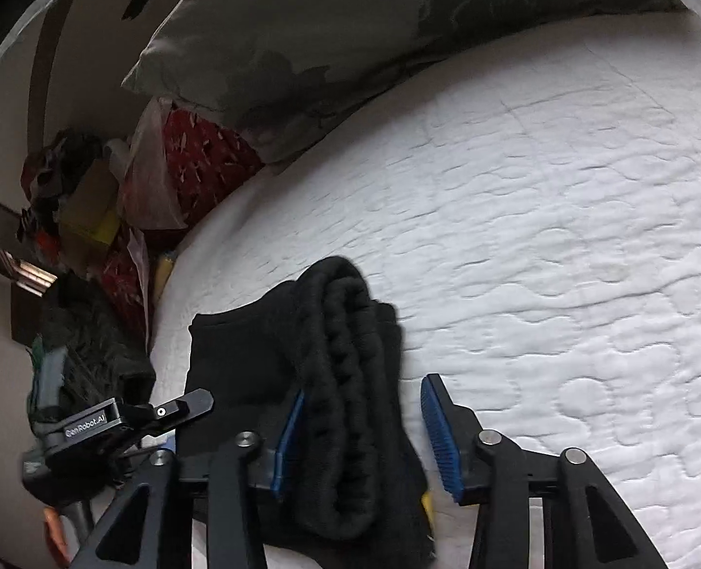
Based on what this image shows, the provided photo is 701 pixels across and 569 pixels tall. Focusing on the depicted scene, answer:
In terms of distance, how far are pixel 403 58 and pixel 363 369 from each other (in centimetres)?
27.4

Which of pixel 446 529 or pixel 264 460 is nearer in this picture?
pixel 264 460

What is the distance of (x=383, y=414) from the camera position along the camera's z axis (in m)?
0.12

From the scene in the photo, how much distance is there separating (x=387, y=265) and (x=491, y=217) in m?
0.07

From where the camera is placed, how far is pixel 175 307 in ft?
1.58

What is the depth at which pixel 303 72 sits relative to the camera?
0.787 ft

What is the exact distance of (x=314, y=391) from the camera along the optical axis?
107 mm

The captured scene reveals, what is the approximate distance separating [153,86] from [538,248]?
0.40 metres

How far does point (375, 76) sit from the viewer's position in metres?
0.24

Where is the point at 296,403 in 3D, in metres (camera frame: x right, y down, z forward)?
(-0.020, 0.042, 0.101)

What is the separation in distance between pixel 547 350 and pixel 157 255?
2.600ft

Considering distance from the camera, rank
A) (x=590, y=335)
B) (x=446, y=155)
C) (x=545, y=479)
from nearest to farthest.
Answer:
(x=545, y=479) → (x=590, y=335) → (x=446, y=155)

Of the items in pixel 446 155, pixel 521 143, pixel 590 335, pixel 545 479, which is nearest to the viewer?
pixel 545 479

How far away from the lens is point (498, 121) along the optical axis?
160 millimetres

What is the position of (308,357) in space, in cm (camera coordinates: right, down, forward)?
(-1.6, 2.8, 11.2)

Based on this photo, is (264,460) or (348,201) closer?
(264,460)

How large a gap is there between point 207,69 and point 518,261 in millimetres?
329

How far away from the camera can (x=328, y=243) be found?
0.23 m

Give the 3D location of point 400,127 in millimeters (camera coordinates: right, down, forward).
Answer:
(40, -131, 224)

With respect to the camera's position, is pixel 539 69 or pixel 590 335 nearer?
pixel 590 335

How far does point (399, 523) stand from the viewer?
9.0cm

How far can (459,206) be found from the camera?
160 mm

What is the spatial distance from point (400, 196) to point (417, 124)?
0.238 feet
